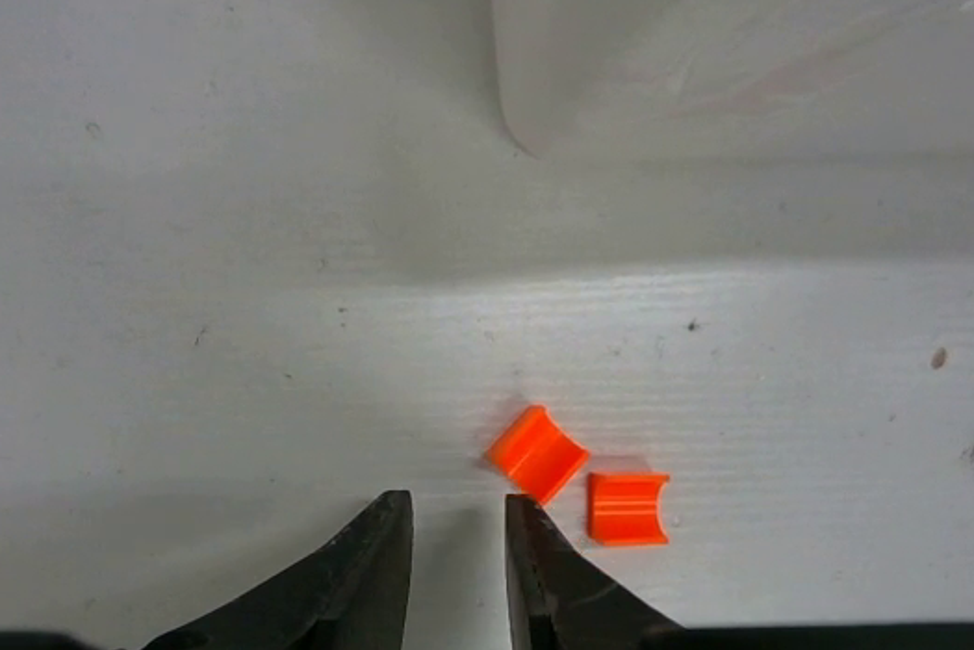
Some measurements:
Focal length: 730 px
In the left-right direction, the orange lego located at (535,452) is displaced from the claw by 0.6 inches right.
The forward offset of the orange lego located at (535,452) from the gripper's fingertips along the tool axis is 0.6 inches.
